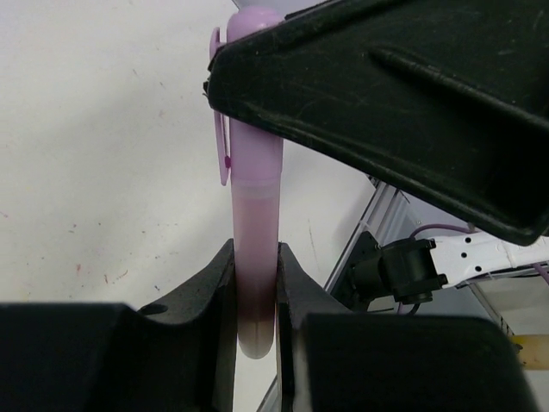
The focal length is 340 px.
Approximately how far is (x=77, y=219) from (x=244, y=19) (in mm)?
327

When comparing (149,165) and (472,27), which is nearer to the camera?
(472,27)

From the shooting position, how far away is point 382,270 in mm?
496

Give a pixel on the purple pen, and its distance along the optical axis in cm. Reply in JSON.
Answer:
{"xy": [255, 223], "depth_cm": 10.2}

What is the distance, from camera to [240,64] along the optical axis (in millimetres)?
68

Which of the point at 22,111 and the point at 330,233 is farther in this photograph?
the point at 330,233

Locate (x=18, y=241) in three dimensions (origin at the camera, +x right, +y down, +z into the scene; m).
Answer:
(-0.229, 0.032, 0.298)

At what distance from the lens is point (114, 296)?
33.1 cm

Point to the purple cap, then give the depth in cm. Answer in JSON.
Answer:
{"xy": [252, 159], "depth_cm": 9.2}

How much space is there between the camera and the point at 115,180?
0.37 m

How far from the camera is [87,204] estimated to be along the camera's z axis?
0.34 m

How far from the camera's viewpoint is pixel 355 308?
52.3 centimetres

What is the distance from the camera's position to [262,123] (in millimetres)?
73

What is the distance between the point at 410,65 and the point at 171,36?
0.52 meters

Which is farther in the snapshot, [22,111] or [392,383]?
[22,111]

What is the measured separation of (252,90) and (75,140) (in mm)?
358

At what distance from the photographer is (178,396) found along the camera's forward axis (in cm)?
4.3

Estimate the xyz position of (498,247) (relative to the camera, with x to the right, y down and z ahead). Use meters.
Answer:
(0.266, 0.050, 0.397)
